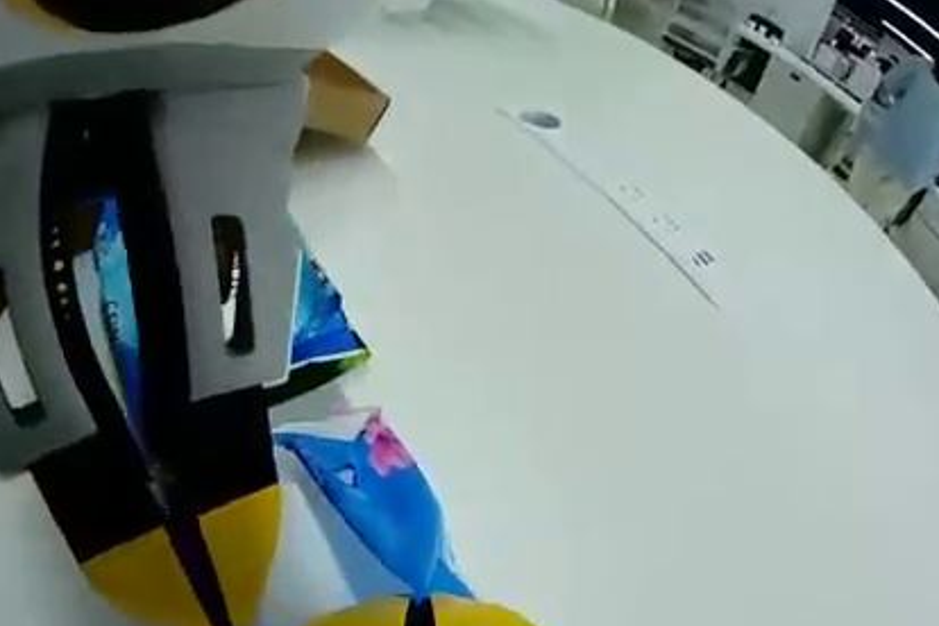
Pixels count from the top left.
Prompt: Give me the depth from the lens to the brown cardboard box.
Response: 28.6 centimetres.

